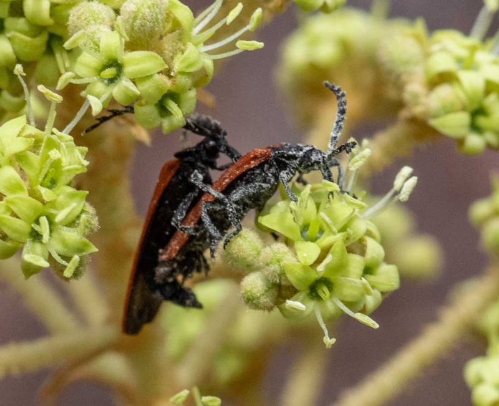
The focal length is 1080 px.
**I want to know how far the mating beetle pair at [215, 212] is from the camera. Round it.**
7 centimetres

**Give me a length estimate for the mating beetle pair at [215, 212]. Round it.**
2 centimetres

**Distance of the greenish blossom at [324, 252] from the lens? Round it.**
6 centimetres

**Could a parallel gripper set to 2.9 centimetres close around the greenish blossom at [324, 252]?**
Yep

